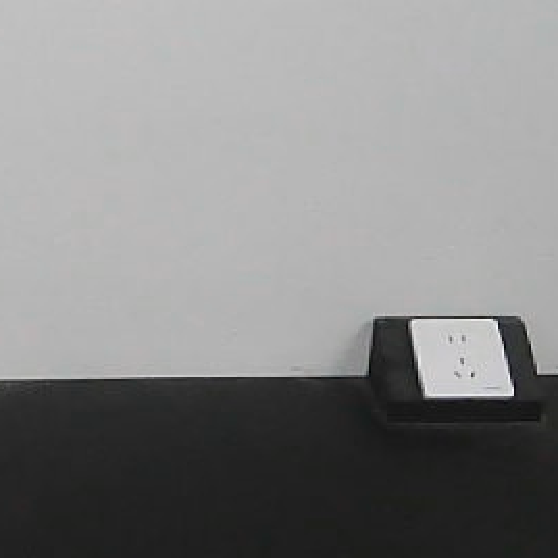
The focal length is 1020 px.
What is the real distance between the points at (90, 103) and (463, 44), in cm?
34.1
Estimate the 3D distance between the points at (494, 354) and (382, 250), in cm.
14.8
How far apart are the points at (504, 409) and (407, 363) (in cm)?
10.0
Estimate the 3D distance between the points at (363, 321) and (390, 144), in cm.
18.0
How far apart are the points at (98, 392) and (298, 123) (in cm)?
32.7
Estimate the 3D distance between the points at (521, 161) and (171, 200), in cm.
33.4
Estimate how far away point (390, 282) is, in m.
1.010
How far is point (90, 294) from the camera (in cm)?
101.9
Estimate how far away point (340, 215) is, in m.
0.982
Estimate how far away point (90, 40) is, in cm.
91.1
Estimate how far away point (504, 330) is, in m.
1.014
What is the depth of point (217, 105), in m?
0.937
